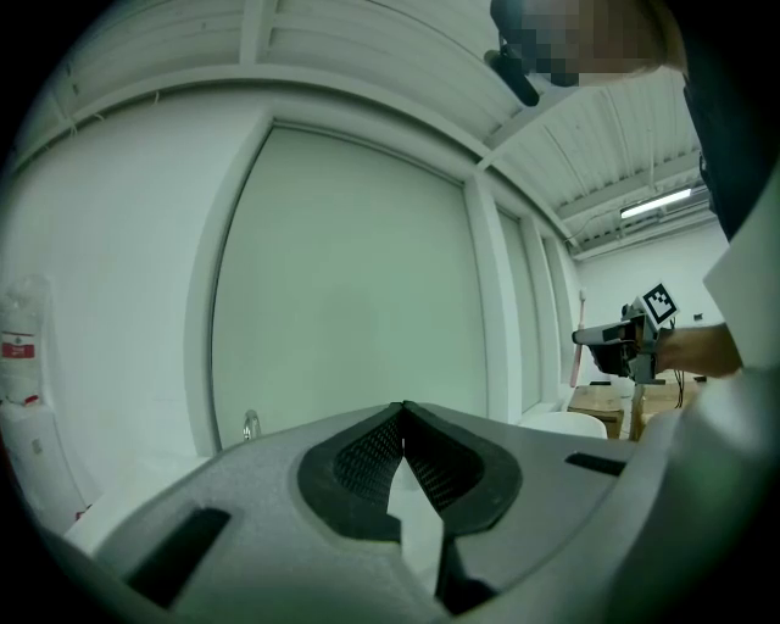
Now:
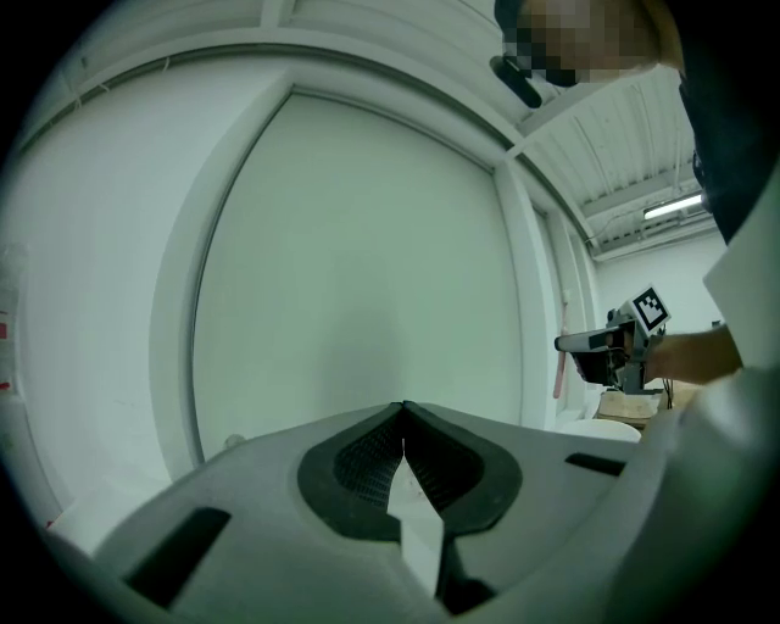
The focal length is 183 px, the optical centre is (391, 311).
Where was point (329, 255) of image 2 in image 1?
[310, 281]
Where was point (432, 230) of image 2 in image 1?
[395, 252]
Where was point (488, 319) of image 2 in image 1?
[448, 324]
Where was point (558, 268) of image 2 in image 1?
[531, 270]
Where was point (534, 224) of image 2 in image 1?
[498, 232]
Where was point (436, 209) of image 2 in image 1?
[401, 231]
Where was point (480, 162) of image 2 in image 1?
[450, 178]
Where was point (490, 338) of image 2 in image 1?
[451, 339]
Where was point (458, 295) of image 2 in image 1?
[419, 305]
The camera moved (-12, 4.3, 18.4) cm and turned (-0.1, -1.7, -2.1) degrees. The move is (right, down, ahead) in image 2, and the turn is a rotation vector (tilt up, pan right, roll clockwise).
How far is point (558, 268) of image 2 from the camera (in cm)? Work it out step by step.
Same point in image 1: (531, 270)
Lens distortion: too large to triangulate
Estimated depth ≈ 148.7 cm
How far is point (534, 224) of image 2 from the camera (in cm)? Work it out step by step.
Same point in image 1: (498, 232)
Lens distortion: too large to triangulate
Estimated depth ≈ 104.4 cm
